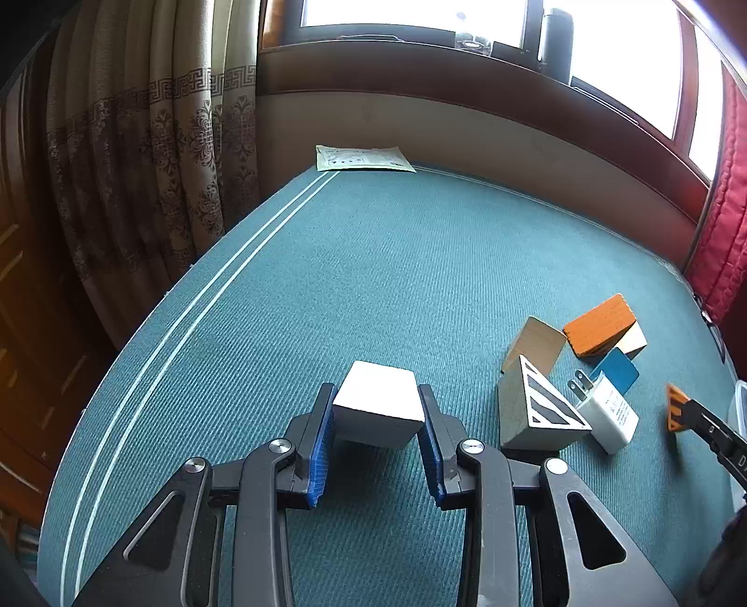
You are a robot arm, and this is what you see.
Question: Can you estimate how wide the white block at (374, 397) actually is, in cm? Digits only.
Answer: 3.1

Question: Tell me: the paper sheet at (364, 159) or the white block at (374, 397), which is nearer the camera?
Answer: white block

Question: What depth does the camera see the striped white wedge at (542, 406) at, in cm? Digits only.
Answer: 11.2

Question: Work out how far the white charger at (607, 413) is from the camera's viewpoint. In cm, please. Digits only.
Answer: 11.7

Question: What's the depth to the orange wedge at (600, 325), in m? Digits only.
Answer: 0.167

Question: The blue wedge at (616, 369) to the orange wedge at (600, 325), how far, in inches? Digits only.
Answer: 1.5

